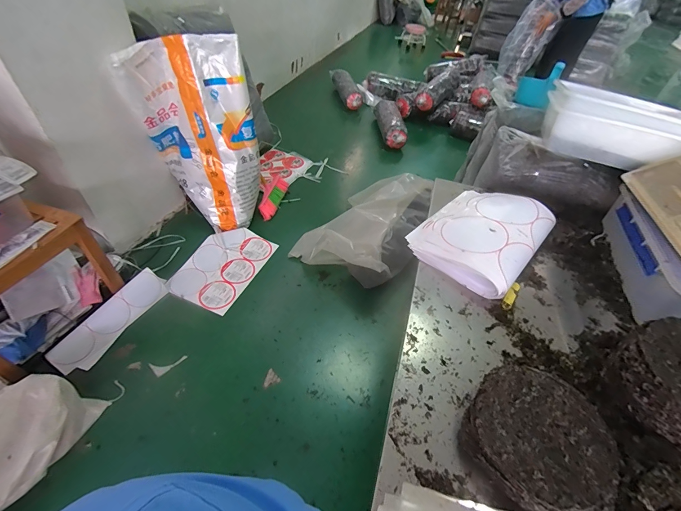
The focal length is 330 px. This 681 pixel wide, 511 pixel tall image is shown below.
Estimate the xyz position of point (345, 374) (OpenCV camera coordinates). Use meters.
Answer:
(0.019, 0.458, 1.260)

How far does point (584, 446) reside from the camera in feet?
1.628

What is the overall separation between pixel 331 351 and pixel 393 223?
626 millimetres

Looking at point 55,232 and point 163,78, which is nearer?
point 55,232

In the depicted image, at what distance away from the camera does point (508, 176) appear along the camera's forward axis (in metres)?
0.986

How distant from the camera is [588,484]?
0.463 metres

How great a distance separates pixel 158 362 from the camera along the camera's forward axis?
4.000ft

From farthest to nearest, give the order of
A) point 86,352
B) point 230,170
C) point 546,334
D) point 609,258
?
1. point 230,170
2. point 86,352
3. point 609,258
4. point 546,334

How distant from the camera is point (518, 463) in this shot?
47.7 centimetres

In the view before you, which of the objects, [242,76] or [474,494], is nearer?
[474,494]

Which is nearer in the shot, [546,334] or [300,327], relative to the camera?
[546,334]

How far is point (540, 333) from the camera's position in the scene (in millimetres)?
700

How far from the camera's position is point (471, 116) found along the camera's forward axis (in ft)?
8.328

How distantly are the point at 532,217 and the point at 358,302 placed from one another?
0.805m

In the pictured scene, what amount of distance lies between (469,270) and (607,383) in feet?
1.037

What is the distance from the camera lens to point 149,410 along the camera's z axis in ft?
3.624

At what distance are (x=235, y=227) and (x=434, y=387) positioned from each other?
1.330 meters

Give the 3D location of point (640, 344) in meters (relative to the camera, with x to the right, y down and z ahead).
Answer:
(0.511, 0.152, 0.558)

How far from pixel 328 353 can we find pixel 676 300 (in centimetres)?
101.5

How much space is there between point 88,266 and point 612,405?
1.713 meters

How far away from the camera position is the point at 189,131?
1429 mm

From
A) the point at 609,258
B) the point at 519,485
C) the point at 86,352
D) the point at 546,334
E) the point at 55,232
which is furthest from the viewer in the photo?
the point at 86,352

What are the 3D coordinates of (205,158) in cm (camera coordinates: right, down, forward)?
(-61.6, -44.3, 149.5)
